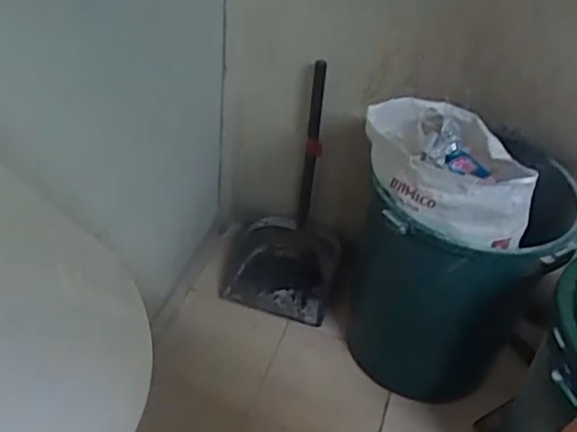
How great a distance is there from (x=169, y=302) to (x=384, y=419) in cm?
61.0

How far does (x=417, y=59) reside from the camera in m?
1.461

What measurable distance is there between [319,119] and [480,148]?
1.337 feet

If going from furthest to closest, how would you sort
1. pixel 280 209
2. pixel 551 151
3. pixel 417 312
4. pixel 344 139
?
pixel 280 209
pixel 344 139
pixel 551 151
pixel 417 312

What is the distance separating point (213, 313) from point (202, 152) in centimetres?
42.3

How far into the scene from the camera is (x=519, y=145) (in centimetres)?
142.2

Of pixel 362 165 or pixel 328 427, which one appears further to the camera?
pixel 362 165

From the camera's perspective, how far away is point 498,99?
138.0 centimetres

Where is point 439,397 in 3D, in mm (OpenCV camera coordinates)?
(350, 422, 1493)

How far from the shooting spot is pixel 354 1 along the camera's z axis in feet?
4.408

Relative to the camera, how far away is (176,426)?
4.460 feet

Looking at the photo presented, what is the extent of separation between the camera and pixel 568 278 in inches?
42.43

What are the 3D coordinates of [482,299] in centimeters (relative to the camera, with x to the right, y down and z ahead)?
(36.9, 16.0, 122.4)

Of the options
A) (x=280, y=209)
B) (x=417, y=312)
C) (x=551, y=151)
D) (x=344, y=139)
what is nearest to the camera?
(x=417, y=312)

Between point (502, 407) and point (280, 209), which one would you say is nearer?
point (502, 407)

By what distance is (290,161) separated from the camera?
5.605ft

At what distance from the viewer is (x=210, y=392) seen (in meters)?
1.443

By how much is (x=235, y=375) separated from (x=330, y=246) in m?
0.417

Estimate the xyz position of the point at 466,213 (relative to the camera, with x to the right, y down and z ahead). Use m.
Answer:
(0.308, -0.004, 1.113)

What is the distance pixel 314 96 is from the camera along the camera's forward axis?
149.4 centimetres

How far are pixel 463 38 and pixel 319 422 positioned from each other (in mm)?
878

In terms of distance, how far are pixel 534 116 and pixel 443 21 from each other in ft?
0.998

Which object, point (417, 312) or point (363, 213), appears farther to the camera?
point (363, 213)
